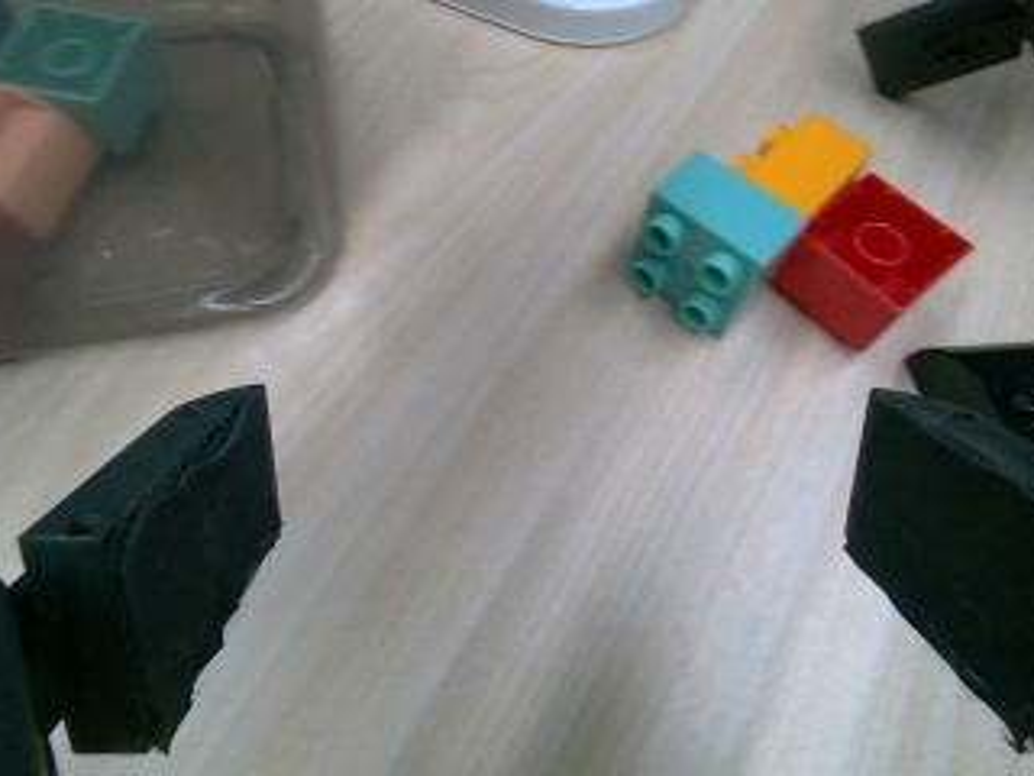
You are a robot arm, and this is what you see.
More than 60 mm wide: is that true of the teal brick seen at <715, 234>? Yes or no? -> no
